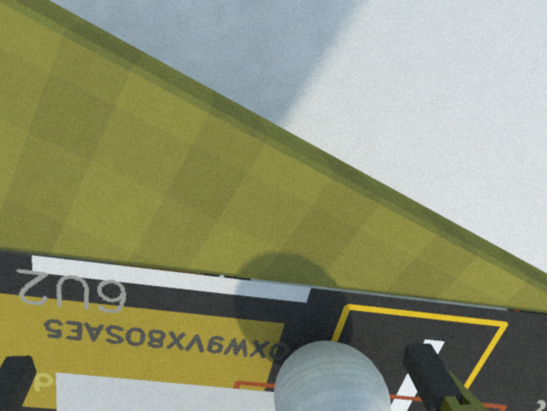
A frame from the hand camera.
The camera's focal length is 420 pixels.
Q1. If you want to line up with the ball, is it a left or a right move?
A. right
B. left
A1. A.

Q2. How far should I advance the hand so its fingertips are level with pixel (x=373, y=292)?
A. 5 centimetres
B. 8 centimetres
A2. A.

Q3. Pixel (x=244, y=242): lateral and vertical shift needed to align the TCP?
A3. Right by 1 centimetre, then up by 1 centimetre.

